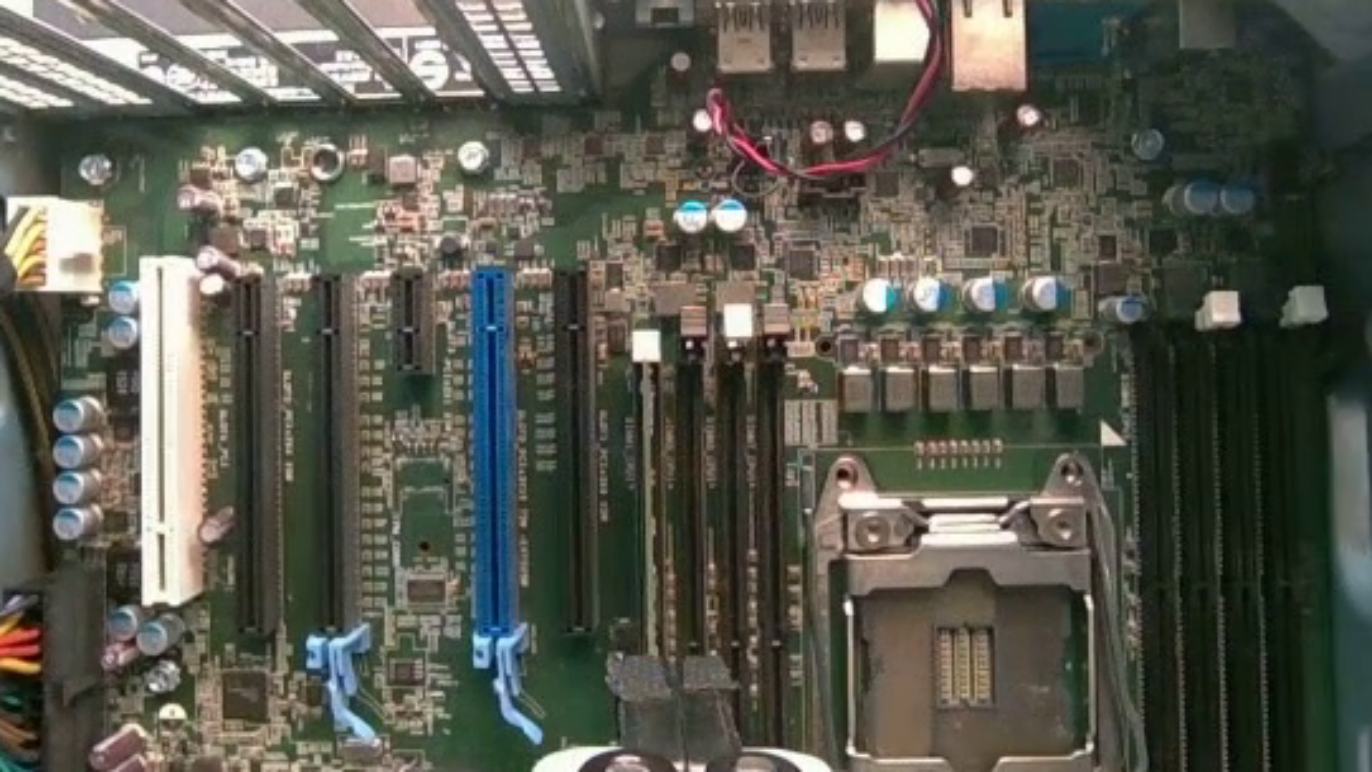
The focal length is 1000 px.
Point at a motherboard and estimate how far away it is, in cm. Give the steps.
Pixel: (492, 406)
Opposite edges: (78, 459), (1151, 436)
Size in the image = sqrt((1151 - 78)**2 + (459 - 436)**2) = 1073 px
Physical size ~ 27.2 cm
Distance = focal length * physical size / size in the image = 1000 * 27.2 / 1073 = 25.3 cm
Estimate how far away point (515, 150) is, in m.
0.26
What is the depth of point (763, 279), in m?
0.25
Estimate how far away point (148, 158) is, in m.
0.26
